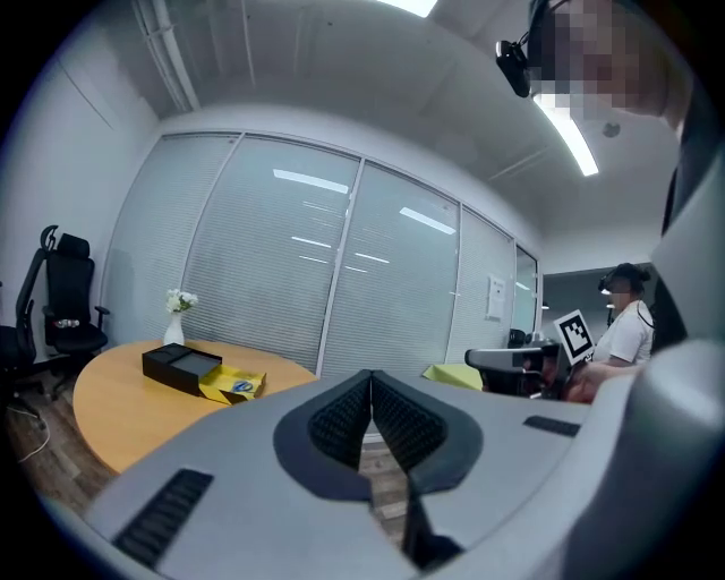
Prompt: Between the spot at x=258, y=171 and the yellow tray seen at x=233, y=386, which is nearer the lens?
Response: yellow tray seen at x=233, y=386

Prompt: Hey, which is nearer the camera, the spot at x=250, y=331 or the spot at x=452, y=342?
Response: spot at x=250, y=331

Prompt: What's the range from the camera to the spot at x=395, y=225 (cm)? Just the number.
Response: 135.8

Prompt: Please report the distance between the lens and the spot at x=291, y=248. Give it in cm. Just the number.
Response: 112.0

